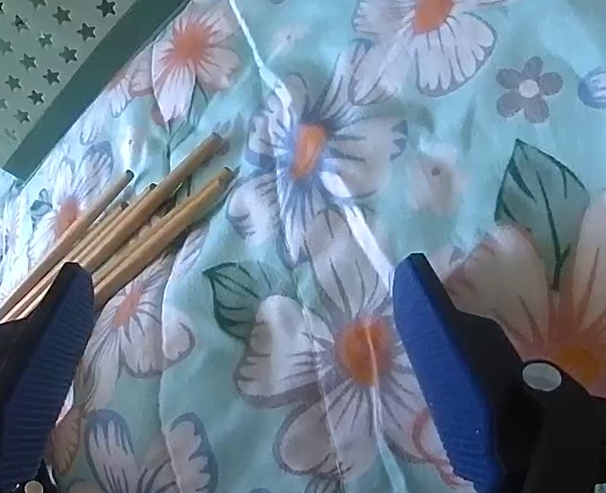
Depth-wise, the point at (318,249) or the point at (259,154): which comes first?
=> the point at (318,249)
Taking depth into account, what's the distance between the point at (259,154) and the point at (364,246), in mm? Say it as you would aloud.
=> fifty-five millimetres
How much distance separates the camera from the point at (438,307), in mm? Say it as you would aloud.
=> ninety-nine millimetres
